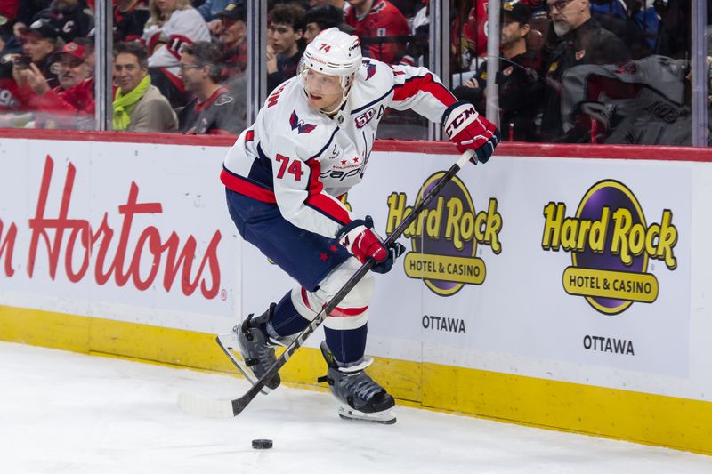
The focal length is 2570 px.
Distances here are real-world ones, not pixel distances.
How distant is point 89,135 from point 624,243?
3487 millimetres

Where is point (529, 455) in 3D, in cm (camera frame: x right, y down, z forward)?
(48, 60, 709)

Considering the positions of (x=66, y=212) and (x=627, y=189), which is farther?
(x=66, y=212)

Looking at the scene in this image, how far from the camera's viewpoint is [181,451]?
7.21 m

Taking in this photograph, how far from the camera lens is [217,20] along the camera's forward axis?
1000 centimetres

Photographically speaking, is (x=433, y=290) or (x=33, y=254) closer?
(x=433, y=290)

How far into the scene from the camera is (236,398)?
8055mm

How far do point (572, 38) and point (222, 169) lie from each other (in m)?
1.46

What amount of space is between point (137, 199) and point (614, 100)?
8.98ft

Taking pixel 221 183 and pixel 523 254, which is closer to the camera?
pixel 523 254

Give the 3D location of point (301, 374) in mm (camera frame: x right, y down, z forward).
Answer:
(-193, 486, 9039)

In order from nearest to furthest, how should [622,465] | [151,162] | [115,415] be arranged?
1. [622,465]
2. [115,415]
3. [151,162]

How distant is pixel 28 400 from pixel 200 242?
52.4 inches

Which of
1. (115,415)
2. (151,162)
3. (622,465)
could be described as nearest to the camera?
(622,465)

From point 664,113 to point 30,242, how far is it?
3902 millimetres

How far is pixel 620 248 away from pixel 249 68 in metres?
2.75

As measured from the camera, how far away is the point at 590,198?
752cm

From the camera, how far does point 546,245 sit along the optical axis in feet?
25.4

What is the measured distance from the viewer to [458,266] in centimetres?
818

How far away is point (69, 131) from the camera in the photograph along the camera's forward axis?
10453mm

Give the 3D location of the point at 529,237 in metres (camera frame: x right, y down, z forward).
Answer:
(0.53, 0.00, 7.82)

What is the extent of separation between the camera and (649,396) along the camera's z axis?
7.23 m

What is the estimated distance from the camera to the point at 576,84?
316 inches
